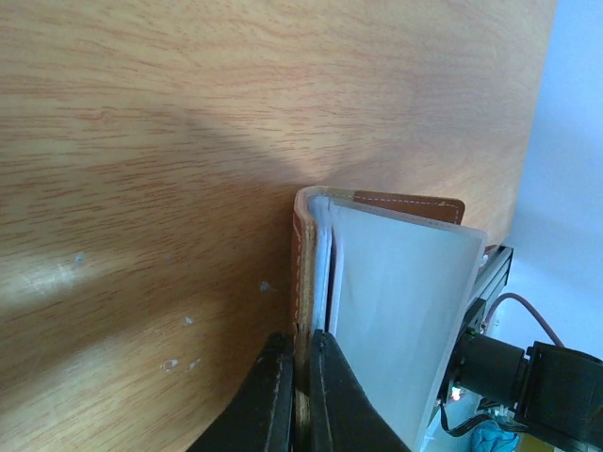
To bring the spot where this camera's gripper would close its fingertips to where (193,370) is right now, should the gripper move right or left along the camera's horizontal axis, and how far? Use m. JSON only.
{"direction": "left", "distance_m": 0.035}

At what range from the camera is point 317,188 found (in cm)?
14.9

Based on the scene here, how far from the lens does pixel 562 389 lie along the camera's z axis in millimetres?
327

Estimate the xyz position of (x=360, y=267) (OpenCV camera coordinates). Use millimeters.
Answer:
(20, 15, 121)

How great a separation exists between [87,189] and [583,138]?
66.5 cm

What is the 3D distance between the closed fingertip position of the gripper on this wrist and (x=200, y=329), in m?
0.041

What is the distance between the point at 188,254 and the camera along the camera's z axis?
10.9cm

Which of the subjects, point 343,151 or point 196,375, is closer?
point 196,375

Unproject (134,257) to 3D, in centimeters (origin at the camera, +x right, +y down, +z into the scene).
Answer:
(-4.3, 0.9, 9.6)

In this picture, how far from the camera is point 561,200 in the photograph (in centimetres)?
57.6

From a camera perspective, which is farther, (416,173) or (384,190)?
(416,173)

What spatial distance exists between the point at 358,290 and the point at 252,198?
0.047 metres

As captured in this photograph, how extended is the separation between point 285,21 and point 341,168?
65mm

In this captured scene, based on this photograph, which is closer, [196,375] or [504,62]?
[196,375]

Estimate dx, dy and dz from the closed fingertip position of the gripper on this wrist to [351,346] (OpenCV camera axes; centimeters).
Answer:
(1.8, 0.9, 3.4)

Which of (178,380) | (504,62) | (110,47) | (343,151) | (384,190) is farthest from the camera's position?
(504,62)

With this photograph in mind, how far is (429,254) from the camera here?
11.6 centimetres

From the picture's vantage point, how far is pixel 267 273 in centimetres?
14.0

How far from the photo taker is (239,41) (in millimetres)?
108

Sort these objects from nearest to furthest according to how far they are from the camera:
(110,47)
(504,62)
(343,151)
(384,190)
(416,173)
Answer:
(110,47)
(343,151)
(384,190)
(416,173)
(504,62)

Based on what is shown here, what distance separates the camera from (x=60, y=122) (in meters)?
0.077

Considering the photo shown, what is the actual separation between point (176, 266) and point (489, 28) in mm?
309

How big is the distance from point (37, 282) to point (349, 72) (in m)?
0.132

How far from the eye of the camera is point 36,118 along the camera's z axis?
0.073 meters

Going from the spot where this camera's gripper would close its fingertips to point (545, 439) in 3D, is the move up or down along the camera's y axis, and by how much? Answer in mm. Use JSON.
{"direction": "down", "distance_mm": 159}

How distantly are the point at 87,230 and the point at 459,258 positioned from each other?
4.10 inches

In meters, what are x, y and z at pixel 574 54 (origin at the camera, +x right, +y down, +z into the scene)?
(0.395, -0.243, 0.524)
